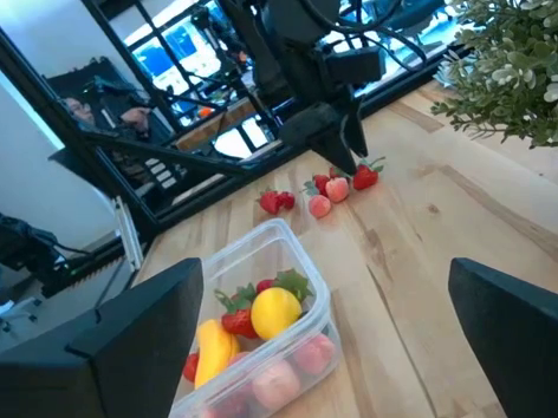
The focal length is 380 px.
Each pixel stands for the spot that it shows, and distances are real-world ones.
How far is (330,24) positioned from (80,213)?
12.531 ft

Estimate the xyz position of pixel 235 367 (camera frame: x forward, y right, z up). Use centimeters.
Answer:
(24.7, -2.7, -10.2)

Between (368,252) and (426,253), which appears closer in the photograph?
(426,253)

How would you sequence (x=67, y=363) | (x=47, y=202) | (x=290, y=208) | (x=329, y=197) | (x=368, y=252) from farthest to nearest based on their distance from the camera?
(x=47, y=202) > (x=290, y=208) > (x=329, y=197) > (x=368, y=252) > (x=67, y=363)

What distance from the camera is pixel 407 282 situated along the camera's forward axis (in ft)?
1.03

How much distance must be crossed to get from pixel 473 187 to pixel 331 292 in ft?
0.57

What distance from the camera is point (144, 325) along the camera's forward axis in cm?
7.3

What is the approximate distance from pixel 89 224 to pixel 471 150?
12.619ft

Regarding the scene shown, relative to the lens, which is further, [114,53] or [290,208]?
[114,53]

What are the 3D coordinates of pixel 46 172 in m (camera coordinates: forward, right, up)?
(3.537, -2.071, 0.322)

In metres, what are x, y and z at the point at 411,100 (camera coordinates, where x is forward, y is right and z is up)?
(0.646, 0.230, 0.186)

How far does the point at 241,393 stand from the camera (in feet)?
0.86

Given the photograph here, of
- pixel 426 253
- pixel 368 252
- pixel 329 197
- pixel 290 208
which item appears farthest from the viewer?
pixel 290 208

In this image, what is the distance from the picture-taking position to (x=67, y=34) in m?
3.60

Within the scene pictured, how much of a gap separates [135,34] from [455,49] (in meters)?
3.51

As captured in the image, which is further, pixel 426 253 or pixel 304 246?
pixel 304 246

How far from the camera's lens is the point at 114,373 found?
0.210 ft

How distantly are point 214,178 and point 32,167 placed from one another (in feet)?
11.18

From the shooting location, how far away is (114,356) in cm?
6.4

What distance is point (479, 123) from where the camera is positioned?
232 mm

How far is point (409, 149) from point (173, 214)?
0.48 m

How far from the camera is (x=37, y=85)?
0.67 m

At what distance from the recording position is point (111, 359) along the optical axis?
0.06 m
